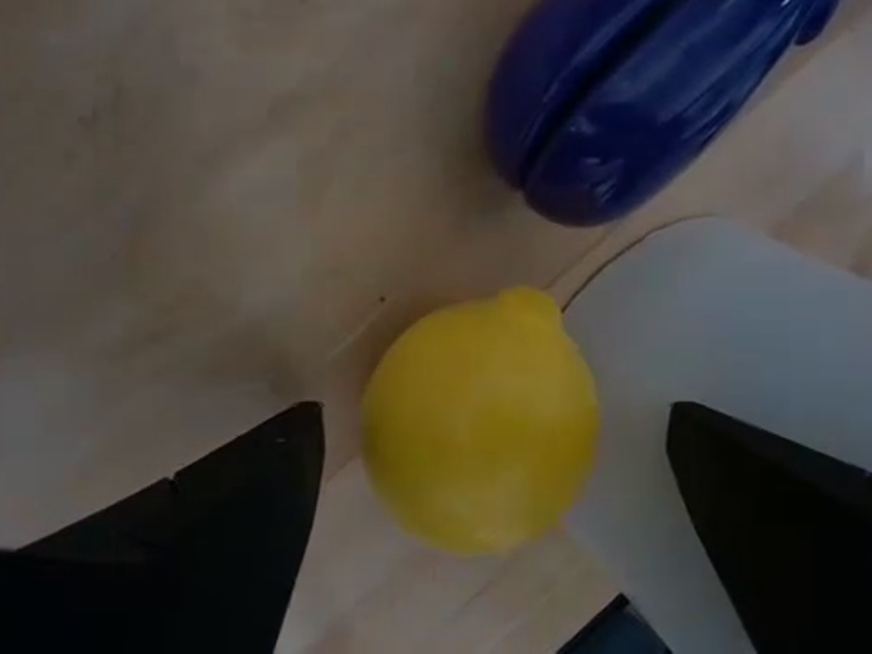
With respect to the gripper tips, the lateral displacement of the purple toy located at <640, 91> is 0.017 m right.
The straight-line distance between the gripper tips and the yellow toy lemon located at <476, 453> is 0.015 m.
